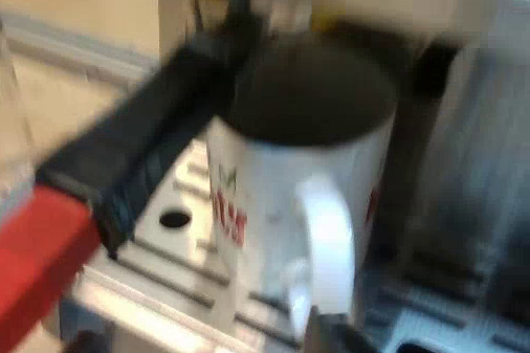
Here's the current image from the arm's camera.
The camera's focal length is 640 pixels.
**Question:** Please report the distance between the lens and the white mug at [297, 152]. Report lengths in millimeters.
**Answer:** 252 millimeters

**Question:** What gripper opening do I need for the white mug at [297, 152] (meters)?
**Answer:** 0.079 meters

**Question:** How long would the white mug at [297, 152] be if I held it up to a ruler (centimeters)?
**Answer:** 12.3 centimeters

